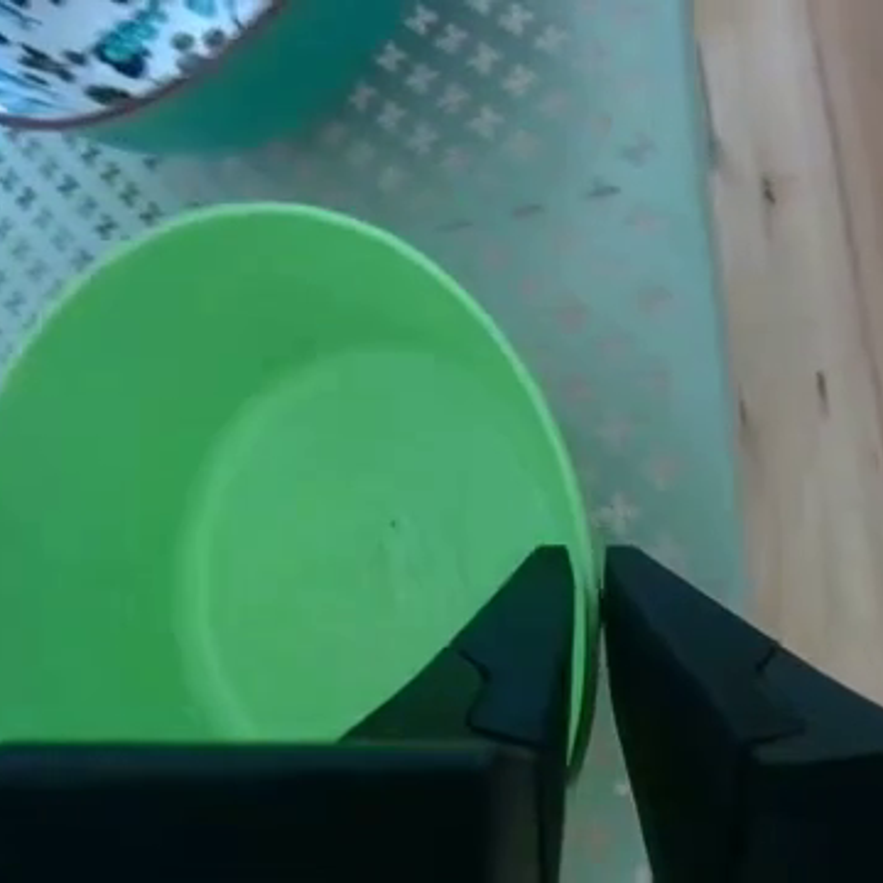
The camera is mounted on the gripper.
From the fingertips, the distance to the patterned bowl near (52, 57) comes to 0.173 m.
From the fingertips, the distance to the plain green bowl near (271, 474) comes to 0.067 m.
